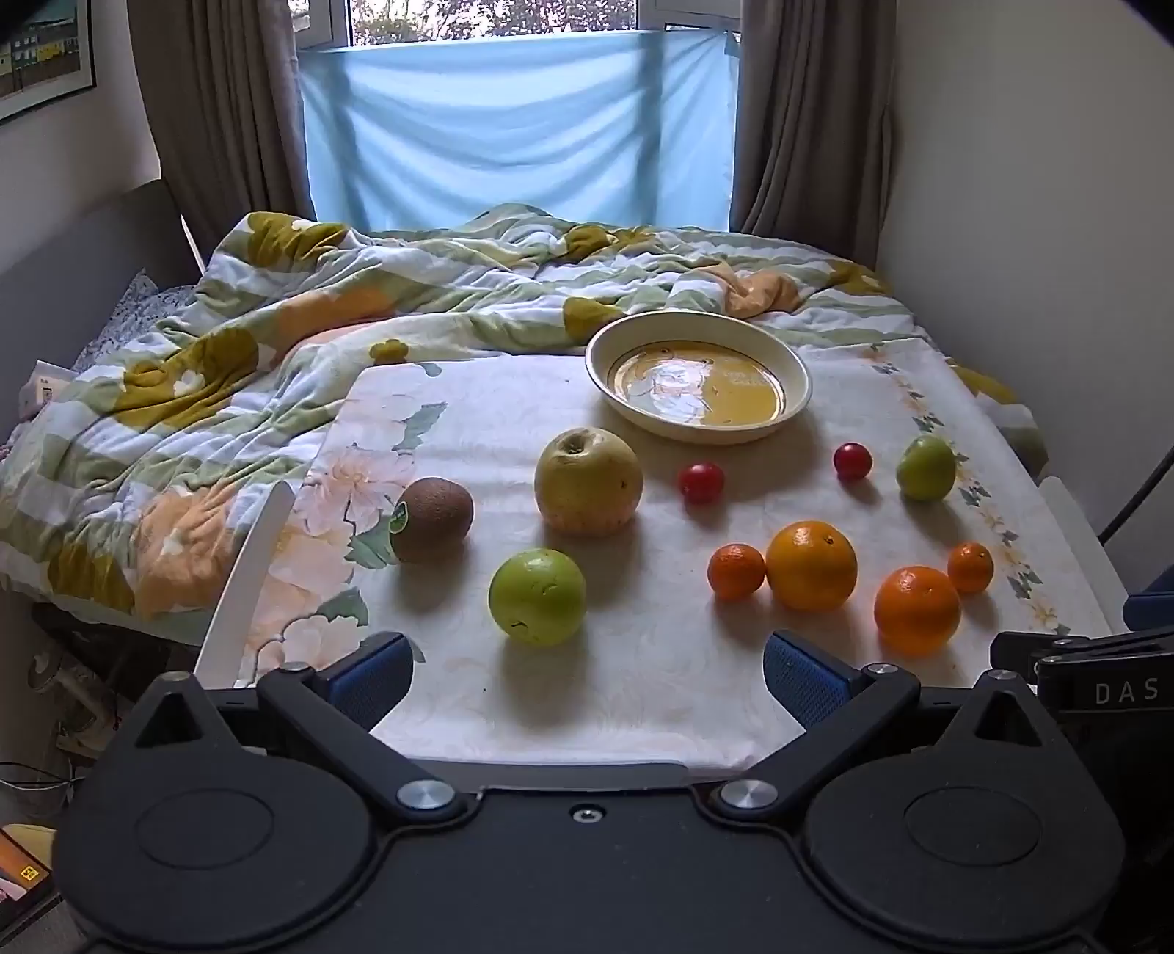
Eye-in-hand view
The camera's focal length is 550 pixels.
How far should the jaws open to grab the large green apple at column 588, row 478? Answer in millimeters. About 67 mm.
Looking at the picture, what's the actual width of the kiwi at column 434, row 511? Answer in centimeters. Roughly 5.0 cm.
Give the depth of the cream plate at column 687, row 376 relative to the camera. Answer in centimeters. 47.6 cm from the camera.
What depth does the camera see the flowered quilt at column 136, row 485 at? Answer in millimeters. Somewhere near 643 mm.
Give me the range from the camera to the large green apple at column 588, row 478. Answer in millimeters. Depth: 323 mm.
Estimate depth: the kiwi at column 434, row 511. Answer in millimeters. Maybe 325 mm.
